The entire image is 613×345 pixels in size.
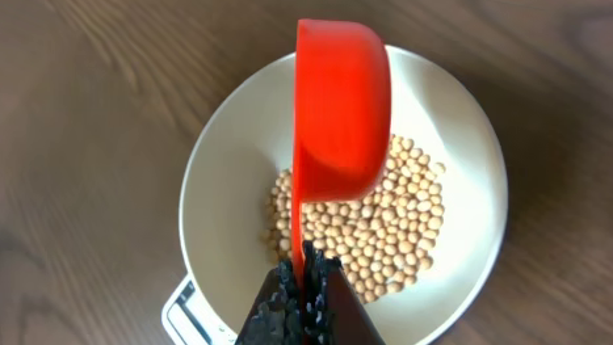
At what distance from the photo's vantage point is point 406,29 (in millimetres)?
343

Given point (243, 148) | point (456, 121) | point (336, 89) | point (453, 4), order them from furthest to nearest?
1. point (453, 4)
2. point (243, 148)
3. point (456, 121)
4. point (336, 89)

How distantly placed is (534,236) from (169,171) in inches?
11.37

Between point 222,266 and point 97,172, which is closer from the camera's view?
point 222,266

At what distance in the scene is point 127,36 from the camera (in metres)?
0.461

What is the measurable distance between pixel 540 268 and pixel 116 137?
37.6 centimetres

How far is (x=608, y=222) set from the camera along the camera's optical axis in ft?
0.842

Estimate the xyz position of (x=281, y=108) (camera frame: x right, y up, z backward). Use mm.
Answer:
(-16, 41, -270)

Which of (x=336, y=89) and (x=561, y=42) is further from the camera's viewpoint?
(x=561, y=42)

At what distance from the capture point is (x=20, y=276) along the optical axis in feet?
1.319

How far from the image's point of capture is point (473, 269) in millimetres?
189

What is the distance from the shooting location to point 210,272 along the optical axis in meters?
0.231

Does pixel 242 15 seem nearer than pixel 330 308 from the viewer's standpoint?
No

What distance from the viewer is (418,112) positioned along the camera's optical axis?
0.240 meters

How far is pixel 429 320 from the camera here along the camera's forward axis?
0.626 ft

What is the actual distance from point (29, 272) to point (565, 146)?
0.461m

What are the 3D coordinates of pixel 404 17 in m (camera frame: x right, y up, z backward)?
(0.081, 0.128, -0.347)

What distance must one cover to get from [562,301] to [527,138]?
102 mm

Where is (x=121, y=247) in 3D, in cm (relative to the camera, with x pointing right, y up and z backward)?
(-16.3, -6.5, -37.2)

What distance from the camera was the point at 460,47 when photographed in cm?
32.2

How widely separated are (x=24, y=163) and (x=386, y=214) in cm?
40.8

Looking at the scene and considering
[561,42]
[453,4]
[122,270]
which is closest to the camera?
[561,42]

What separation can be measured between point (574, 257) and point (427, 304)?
4.23 inches
